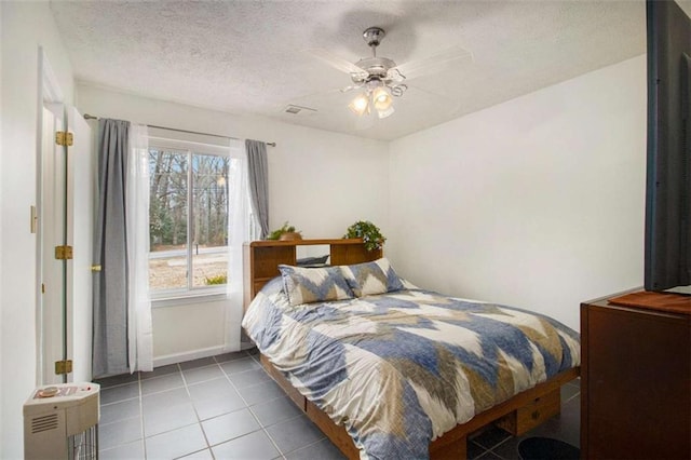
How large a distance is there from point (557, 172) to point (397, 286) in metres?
1.81

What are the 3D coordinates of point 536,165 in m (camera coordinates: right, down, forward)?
(1.80, -0.61, 3.14)

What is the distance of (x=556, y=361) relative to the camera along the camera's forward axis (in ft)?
6.97

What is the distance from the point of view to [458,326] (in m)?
2.17

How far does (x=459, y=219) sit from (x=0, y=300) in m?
3.69

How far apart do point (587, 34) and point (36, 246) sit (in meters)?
3.40

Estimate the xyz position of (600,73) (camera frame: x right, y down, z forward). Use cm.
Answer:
(207, -126, 271)

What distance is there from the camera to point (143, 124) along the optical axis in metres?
3.15

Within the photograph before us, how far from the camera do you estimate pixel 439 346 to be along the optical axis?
6.05 ft

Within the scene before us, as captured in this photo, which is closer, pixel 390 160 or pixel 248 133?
pixel 248 133

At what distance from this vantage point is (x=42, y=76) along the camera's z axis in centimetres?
168

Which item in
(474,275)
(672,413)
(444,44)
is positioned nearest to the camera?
(672,413)

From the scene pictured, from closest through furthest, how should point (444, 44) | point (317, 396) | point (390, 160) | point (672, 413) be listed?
point (672, 413)
point (317, 396)
point (444, 44)
point (390, 160)

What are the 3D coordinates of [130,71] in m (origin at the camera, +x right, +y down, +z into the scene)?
(-1.75, -1.28, 2.71)

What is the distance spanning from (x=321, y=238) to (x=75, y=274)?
248 cm

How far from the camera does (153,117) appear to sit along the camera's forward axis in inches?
128

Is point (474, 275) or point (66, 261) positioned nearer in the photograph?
point (66, 261)

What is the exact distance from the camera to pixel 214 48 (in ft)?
7.70

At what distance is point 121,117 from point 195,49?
128cm

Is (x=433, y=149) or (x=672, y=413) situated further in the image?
(x=433, y=149)

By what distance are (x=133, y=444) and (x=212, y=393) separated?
2.26ft

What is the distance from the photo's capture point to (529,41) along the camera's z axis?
2.28 meters

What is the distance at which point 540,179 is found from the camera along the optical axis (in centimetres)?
312
